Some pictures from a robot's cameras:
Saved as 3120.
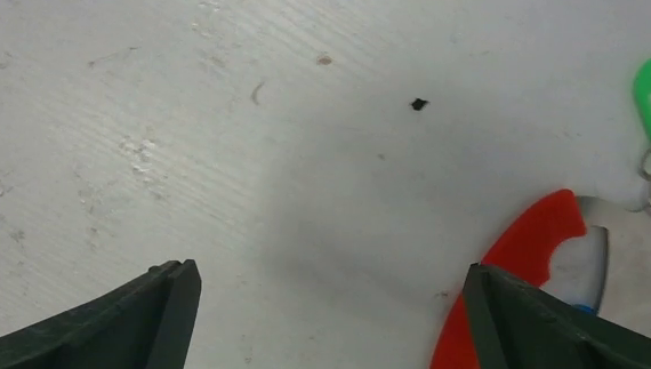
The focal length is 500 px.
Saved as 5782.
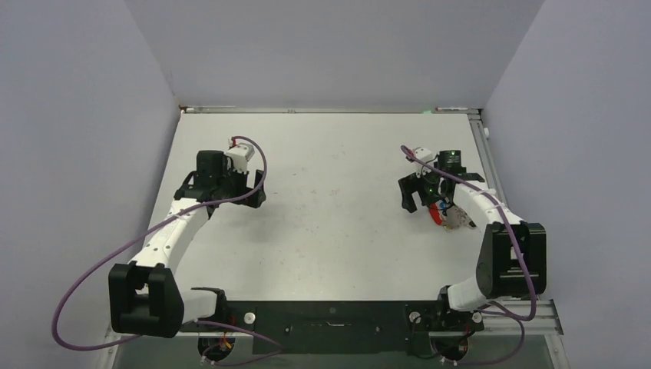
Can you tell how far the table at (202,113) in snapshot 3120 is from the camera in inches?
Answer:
7.8 inches
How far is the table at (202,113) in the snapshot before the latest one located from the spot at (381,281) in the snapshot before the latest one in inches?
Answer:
3.9 inches
